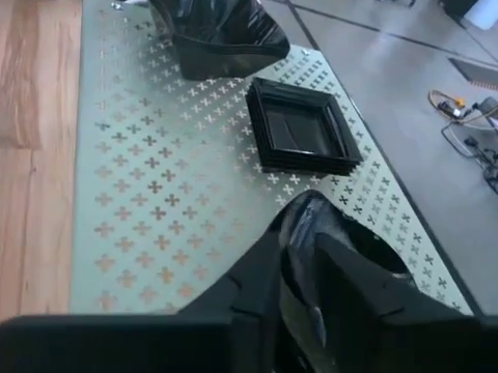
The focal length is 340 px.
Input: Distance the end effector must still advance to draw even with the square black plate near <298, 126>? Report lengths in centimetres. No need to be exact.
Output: ~12 cm
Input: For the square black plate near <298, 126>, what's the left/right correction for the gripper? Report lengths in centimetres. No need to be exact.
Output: Right by 1 cm
